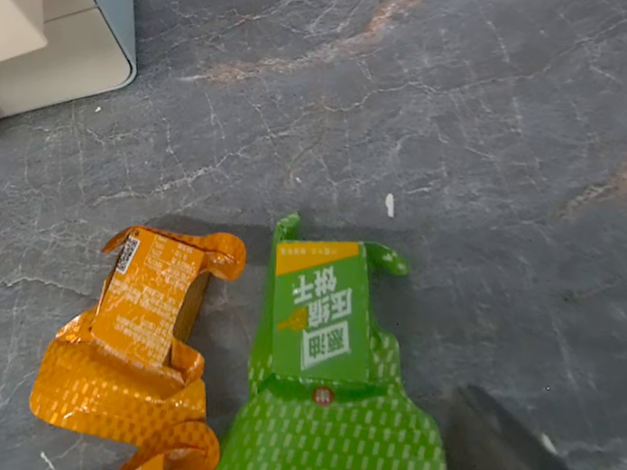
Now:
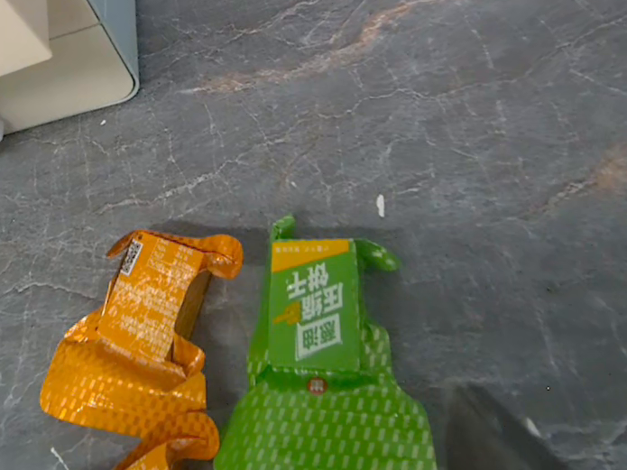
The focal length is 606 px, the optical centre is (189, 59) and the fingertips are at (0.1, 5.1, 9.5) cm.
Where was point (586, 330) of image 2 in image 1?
[606, 343]
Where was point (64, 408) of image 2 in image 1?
[55, 412]
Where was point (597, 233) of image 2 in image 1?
[618, 240]
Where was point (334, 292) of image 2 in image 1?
[342, 298]
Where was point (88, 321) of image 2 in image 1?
[82, 321]
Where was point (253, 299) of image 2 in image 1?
[255, 300]
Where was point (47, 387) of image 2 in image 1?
[37, 389]
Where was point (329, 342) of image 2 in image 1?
[337, 351]
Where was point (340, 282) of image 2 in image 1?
[349, 287]
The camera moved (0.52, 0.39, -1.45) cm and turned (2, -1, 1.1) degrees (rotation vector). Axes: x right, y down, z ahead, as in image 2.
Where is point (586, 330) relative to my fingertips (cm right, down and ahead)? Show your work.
Match in image 1: (606, 343)
Lens distortion: small
Corrected for the turn = (606, 343) rotated by (-2, 1, -1.1) degrees = (635, 365)
Parallax in x = 635 - 586 = 49 px
Pixels from centre = 635 - 189 = 446 px
Depth = (focal length * move right - pixels from centre * move ahead) / parallax = (606 * 0.52 - 446 * (-1.45)) / 49 = (315.12 - (-646.7)) / 49 = 961.82 / 49 = 19.6 cm
Right of the camera ~ 12.9 cm
Down from the camera ~ 8.2 cm
From the fingertips = (right, down, depth) - fingertips = (12.9, 8.2, 19.6) - (0.1, 5.1, 9.5) = (12.8, 3.1, 10.1) cm
Is that point where the fingertips would close? no
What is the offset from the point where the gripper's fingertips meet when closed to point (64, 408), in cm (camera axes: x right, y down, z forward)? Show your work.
Match in image 1: (55, 412)
Lens distortion: small
Corrected for the turn = (55, 412) rotated by (-2, 1, -1.1) degrees = (70, 442)
Parallax in y = 442 - 408 = 34 px
Pixels from centre = 442 - 59 = 383 px
Depth = (focal length * move down - pixels from centre * move ahead) / parallax = (606 * 0.39 - 383 * (-1.45)) / 34 = (236.34 - (-555.35)) / 34 = 791.69 / 34 = 23.3 cm
Right of the camera ~ -4.8 cm
Down from the camera ~ 12.5 cm
From the fingertips = (right, down, depth) - fingertips = (-4.8, 12.5, 23.3) - (0.1, 5.1, 9.5) = (-4.9, 7.4, 13.8) cm
Is that point where the fingertips would close? no
